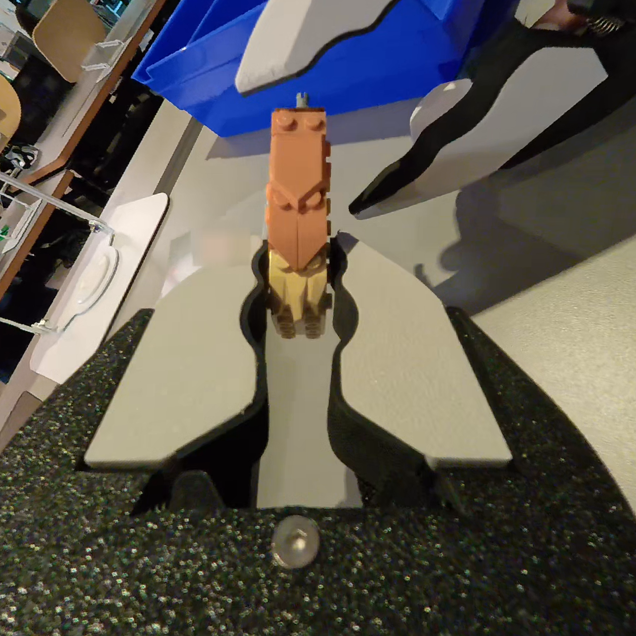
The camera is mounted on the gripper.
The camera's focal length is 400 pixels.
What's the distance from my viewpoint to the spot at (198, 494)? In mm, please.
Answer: 61
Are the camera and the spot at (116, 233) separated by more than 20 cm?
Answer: Yes
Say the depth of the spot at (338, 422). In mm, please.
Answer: 75
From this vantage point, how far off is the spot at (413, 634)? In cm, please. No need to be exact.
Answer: 5
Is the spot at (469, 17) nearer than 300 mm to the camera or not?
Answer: Yes
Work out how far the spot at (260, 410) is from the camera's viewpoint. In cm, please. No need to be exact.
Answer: 7
